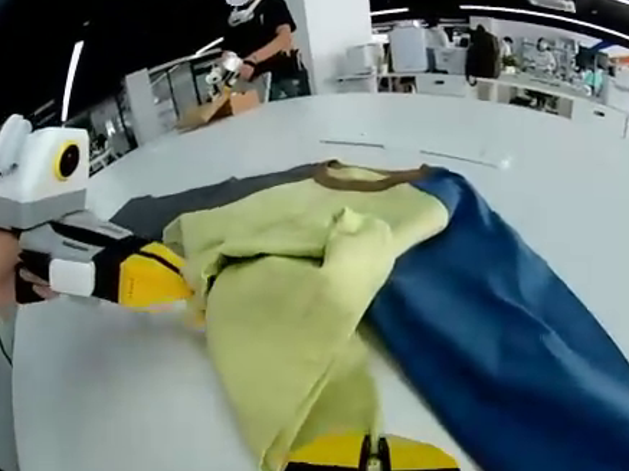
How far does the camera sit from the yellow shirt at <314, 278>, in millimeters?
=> It's about 150 mm away.
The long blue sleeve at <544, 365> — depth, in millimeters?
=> About 103 mm from the camera.
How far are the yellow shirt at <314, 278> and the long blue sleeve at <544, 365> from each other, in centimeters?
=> I'd say 12.3 cm.
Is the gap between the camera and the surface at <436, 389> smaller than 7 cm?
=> no
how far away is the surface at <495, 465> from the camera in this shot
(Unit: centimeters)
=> It's 7.6 cm away.
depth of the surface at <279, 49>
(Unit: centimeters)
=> It's 140.8 cm away.
